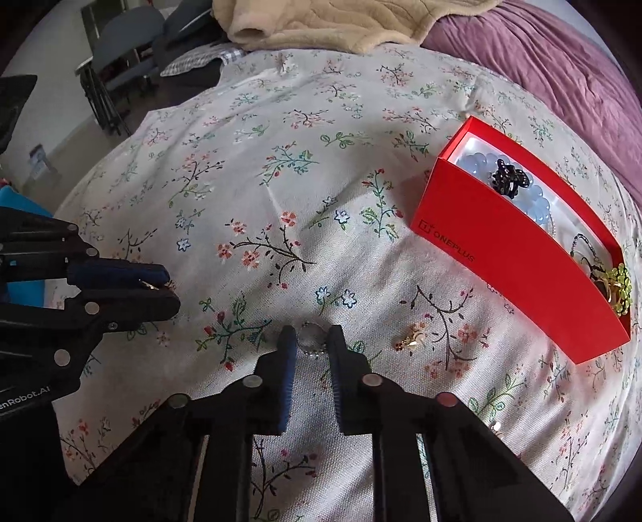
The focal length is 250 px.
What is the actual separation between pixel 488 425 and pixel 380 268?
11.4 cm

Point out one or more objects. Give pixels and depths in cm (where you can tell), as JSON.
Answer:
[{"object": "black clip", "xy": [508, 178], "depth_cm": 10.8}, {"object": "silver ring", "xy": [309, 339]}, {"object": "gold earring", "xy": [409, 341], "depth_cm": 11.8}, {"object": "beige blanket", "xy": [353, 24]}, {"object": "purple cover", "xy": [562, 68]}]

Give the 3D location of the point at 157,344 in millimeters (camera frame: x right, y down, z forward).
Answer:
(-87, 41, 114)

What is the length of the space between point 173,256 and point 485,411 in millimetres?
208

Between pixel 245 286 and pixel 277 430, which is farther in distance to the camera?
pixel 245 286

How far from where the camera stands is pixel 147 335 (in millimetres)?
115

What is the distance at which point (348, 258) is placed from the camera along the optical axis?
0.453 feet

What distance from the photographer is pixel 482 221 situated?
107 mm

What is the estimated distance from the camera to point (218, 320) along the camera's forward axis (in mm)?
123

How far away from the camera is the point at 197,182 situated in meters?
0.176

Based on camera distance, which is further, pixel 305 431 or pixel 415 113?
pixel 415 113

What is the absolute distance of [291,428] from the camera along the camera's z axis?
98 millimetres

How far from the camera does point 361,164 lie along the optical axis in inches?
6.70

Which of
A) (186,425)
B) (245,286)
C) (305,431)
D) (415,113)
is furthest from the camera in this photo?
(415,113)

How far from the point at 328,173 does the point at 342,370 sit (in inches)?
5.33

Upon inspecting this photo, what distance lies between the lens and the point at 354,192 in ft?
0.506

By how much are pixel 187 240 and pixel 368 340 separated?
0.416 feet

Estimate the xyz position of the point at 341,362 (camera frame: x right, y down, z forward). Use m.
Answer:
(0.011, 0.035, 0.090)
